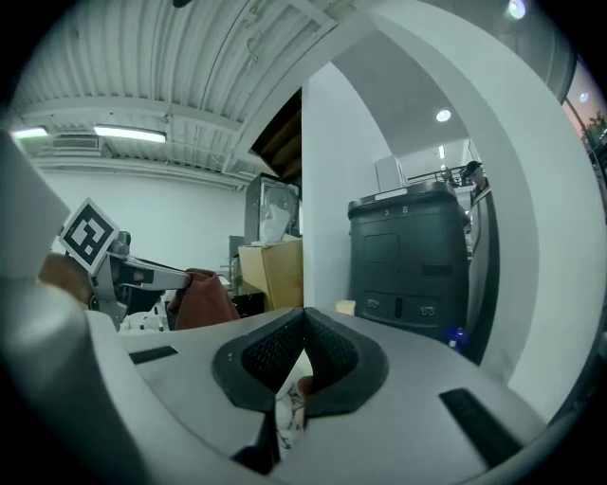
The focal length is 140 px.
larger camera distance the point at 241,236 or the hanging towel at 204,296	The point at 241,236
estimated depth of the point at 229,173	9ft
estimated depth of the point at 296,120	5ft
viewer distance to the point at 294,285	3ft
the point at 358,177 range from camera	4ft
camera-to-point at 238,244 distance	10ft
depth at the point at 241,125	6ft
